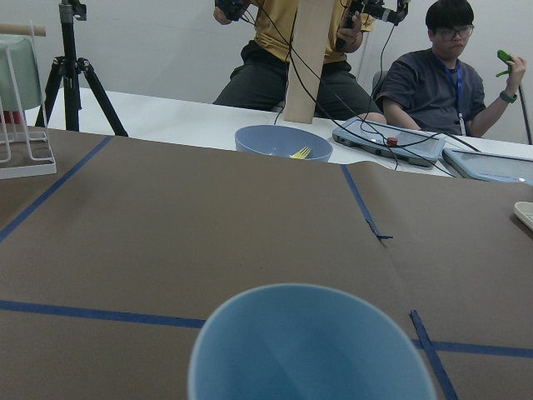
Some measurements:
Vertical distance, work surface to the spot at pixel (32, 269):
0cm
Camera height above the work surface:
24cm
